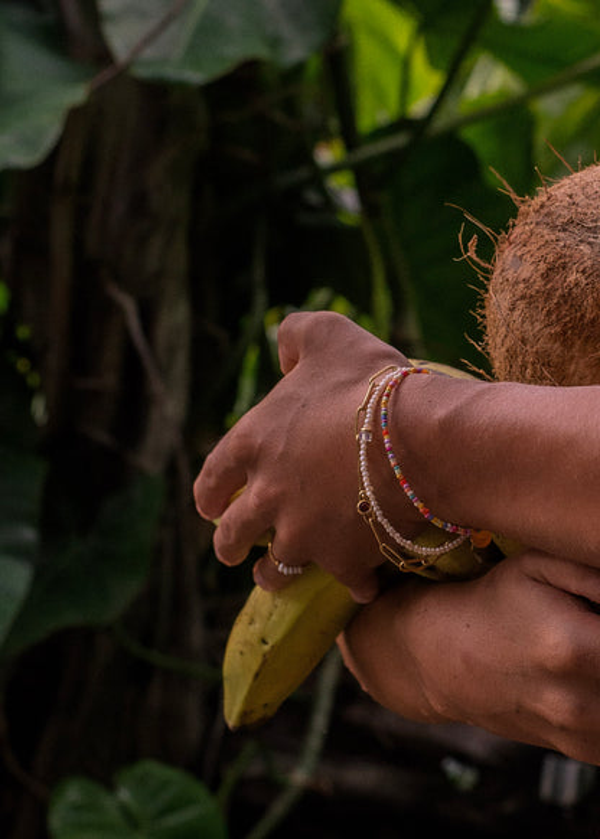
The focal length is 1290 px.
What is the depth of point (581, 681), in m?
0.415
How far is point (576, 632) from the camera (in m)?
0.415
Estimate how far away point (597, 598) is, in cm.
42.2
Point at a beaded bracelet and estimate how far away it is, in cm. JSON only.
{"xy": [367, 489], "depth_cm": 44.4}
